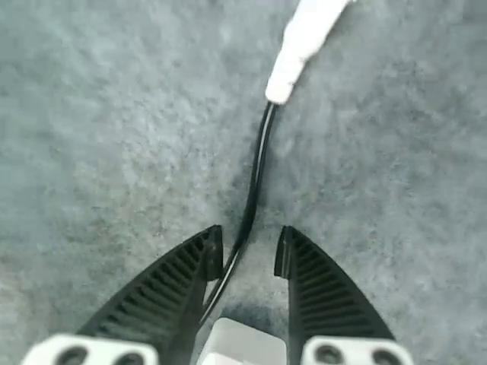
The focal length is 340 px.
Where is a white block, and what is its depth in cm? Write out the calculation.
Location: (232, 344)
Endpoints: (207, 341), (283, 341)
Span in the image = 283 − 207 = 76 px
Physical span ≈ 3.0 cm
Depth = focal length × physical span ÷ span in the image = 340 × 3.0 ÷ 76 = 13.4 cm
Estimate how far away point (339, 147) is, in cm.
11.7
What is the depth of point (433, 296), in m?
0.132
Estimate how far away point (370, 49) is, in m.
0.107
